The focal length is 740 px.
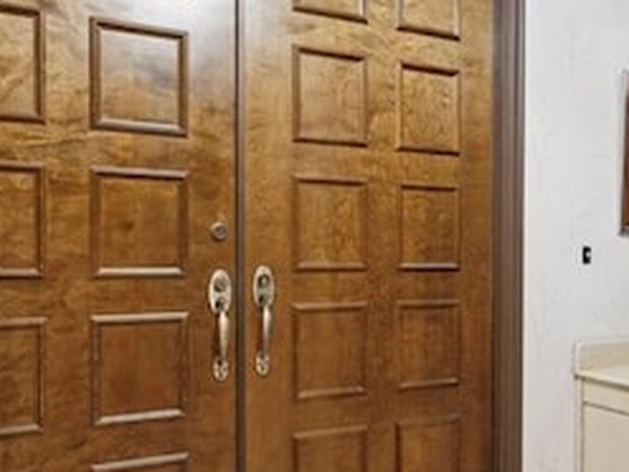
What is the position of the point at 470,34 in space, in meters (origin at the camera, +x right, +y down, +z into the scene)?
(0.57, -0.73, 2.66)

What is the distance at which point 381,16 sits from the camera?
2.55 meters

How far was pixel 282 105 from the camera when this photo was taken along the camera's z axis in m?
2.41

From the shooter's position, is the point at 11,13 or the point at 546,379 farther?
the point at 546,379

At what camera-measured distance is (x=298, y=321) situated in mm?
2416

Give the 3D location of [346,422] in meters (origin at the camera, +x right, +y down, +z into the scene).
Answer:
(0.12, 0.62, 2.47)

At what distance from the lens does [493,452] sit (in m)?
2.62

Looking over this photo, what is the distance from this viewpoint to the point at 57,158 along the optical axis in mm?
2216

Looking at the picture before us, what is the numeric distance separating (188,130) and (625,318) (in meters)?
1.78

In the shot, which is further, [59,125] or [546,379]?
[546,379]

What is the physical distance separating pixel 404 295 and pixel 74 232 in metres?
1.02

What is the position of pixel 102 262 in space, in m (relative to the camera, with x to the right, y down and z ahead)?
(-0.56, 0.08, 2.25)

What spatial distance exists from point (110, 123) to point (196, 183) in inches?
10.8

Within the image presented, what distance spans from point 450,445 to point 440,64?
1.36 metres

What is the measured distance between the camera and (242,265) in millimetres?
2365

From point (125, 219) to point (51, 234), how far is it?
7.3 inches

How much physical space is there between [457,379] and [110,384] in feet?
3.70

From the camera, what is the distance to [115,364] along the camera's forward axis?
2.25 metres

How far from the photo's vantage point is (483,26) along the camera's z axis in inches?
105

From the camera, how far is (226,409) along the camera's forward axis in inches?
92.1

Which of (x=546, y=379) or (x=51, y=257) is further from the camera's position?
(x=546, y=379)
